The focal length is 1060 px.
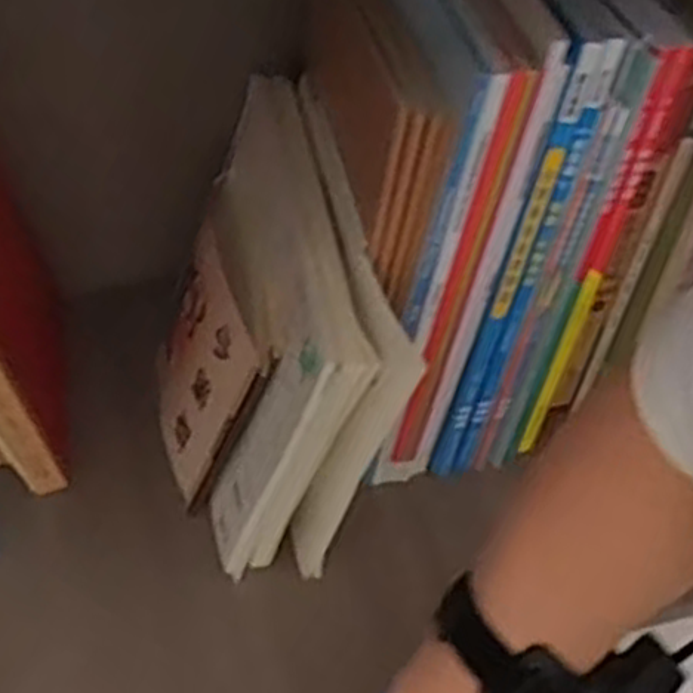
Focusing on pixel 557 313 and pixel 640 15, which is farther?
pixel 557 313

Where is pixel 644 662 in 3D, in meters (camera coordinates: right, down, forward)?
(0.127, 0.134, 0.456)

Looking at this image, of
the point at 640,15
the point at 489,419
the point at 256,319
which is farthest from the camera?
the point at 489,419

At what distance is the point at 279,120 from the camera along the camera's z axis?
0.611 m

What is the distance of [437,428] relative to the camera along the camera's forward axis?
610mm

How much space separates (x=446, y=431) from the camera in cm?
61.7

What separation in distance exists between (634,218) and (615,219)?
0.119ft

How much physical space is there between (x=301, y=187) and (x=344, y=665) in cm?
26.0

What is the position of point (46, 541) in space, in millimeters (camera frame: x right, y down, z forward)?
(-174, 113, 604)

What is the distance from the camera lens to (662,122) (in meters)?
0.497

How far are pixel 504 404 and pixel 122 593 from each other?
24.1cm

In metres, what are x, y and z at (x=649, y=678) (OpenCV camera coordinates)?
(0.123, 0.136, 0.437)

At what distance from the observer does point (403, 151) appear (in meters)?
0.485

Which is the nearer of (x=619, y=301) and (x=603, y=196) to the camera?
(x=603, y=196)

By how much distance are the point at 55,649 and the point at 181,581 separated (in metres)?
0.077

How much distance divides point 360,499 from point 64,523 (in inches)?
6.88

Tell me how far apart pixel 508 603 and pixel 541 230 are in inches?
8.66

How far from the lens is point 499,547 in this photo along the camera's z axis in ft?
1.987

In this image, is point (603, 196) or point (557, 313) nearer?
point (603, 196)

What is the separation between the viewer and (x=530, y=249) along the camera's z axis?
523mm

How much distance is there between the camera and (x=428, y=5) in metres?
0.493

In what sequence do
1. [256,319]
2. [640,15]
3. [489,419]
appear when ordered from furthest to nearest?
[489,419], [256,319], [640,15]

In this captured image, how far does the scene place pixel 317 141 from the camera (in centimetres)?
58.6
